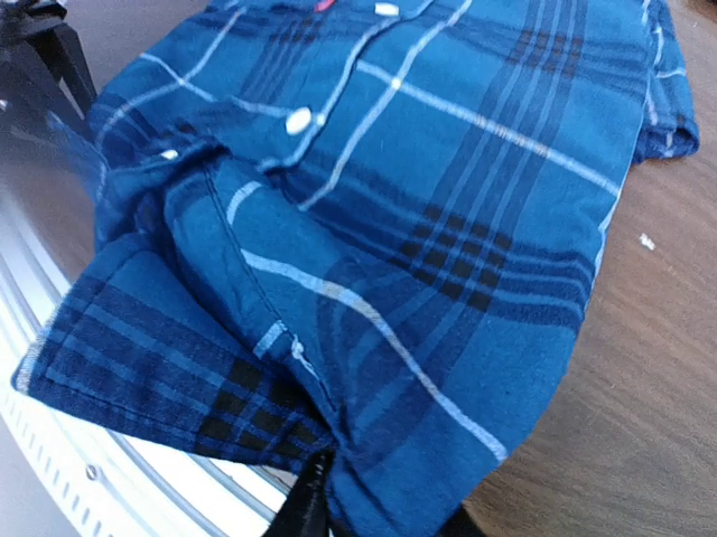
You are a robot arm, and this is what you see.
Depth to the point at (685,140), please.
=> 0.146 meters or so.
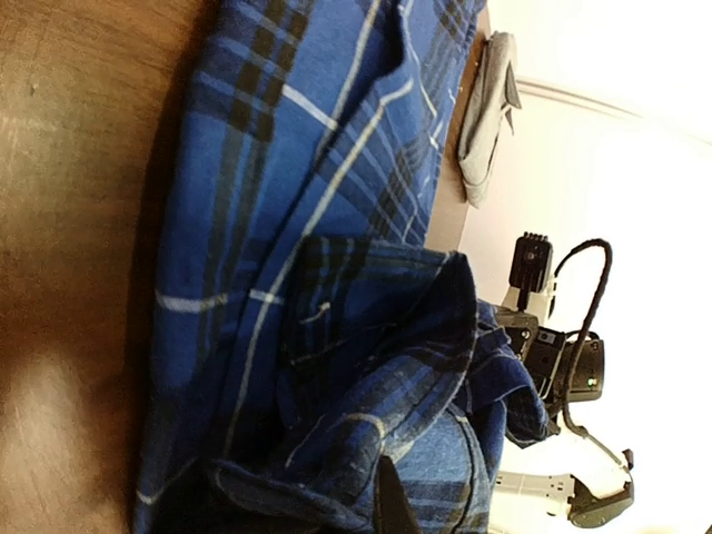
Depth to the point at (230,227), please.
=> 0.091 meters or so.
